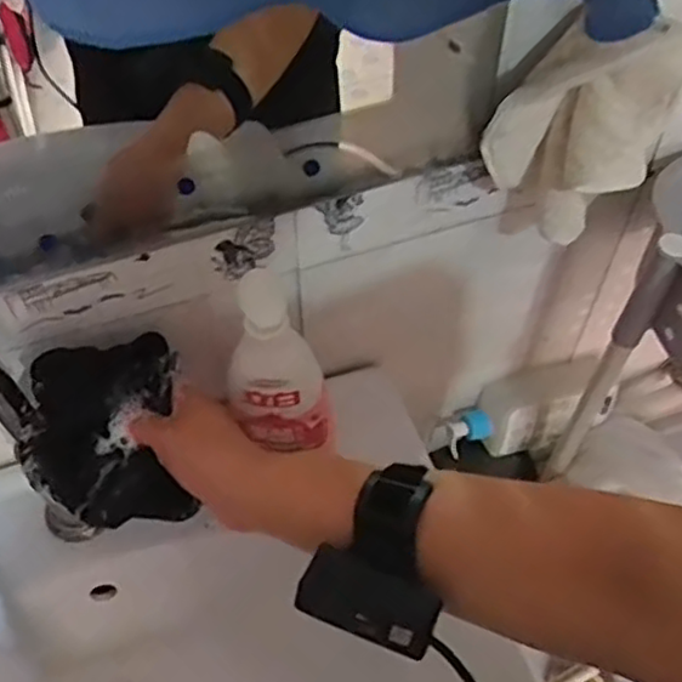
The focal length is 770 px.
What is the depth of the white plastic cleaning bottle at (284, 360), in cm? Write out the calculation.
Opposite edges: (252, 269), (290, 452)
Actual size ≈ 13.1 cm
Size in the image = √((290 − 252)² + (452 − 269)²) = 187 px
Depth = focal length × actual size / size in the image = 770 × 13.1 / 187 = 53.9 cm
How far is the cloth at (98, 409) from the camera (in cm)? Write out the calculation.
Opposite edges: (112, 345), (112, 528)
Actual size ≈ 12.4 cm
Size in the image = 528 − 345 = 183 px
Depth = focal length × actual size / size in the image = 770 × 12.4 / 183 = 52.2 cm
